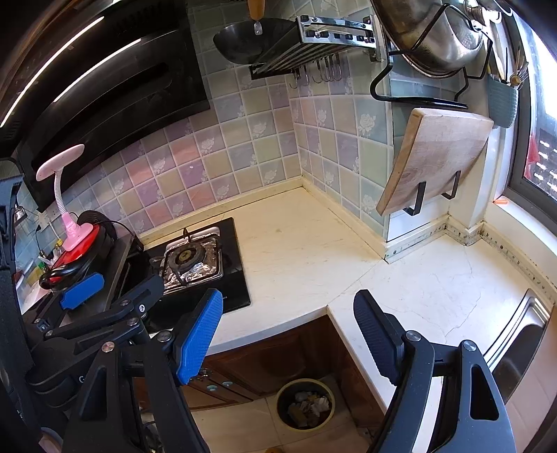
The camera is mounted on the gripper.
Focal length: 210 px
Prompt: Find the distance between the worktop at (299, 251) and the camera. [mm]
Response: 697 mm

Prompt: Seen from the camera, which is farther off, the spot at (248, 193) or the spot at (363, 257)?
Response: the spot at (248, 193)

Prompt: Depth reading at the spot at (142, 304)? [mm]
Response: 130 mm

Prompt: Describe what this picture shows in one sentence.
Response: A robot with black arms and blue-padded grippers faces a corner kitchen counter with a gas burner, tiled walls, hanging cookware and a waste bin on the floor below.

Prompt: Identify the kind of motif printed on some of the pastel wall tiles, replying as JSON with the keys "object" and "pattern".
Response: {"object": "wall tiles", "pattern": "floral"}

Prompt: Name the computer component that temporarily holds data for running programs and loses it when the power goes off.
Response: RAM

